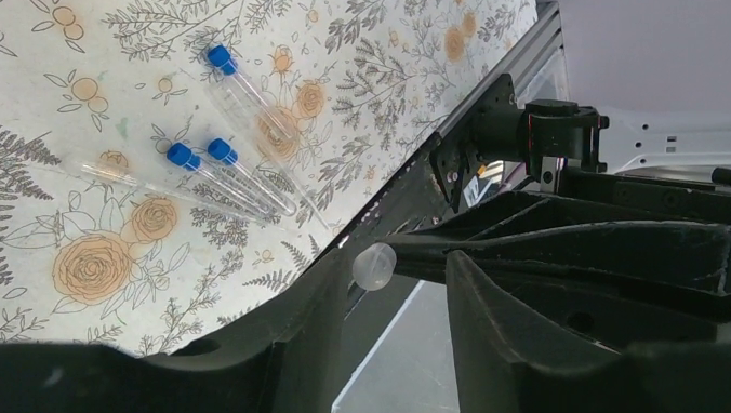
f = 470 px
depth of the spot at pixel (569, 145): 45cm
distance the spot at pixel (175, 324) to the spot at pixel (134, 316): 3cm
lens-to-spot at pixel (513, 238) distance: 17cm
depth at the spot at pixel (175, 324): 32cm
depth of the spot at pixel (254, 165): 35cm
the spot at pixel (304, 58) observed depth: 36cm
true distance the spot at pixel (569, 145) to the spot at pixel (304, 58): 27cm
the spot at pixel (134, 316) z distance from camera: 30cm
